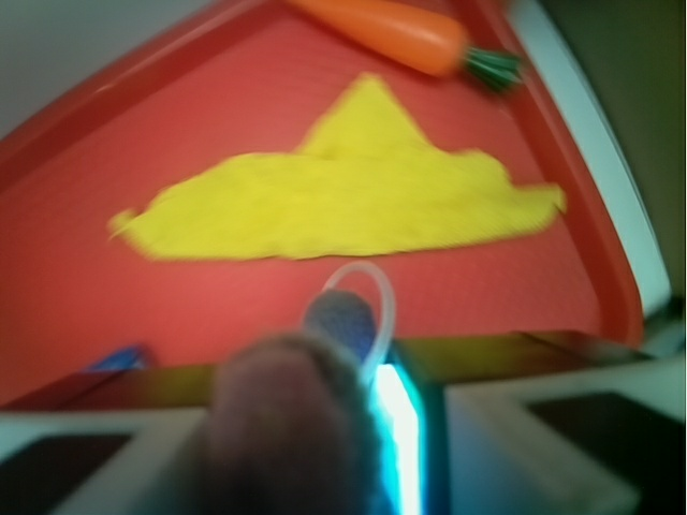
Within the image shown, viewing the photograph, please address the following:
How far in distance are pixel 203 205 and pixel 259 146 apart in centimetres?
4.5

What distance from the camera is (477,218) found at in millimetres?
197

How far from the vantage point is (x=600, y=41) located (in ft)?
0.580

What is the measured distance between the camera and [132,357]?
0.189m

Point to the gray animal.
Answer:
(288,412)

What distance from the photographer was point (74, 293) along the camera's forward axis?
0.199m

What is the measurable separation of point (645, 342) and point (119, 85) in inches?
13.68

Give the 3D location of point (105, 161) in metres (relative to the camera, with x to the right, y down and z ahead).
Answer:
(-0.125, -0.057, 0.193)

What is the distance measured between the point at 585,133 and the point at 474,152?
0.074 meters

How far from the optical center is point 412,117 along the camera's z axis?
0.644 ft

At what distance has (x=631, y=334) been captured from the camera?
20.0 cm

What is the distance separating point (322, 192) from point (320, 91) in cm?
5.8

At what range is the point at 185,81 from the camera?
0.191m

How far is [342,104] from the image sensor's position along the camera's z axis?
191 mm

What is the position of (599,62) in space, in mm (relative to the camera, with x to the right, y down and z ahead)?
(158, -116, 186)
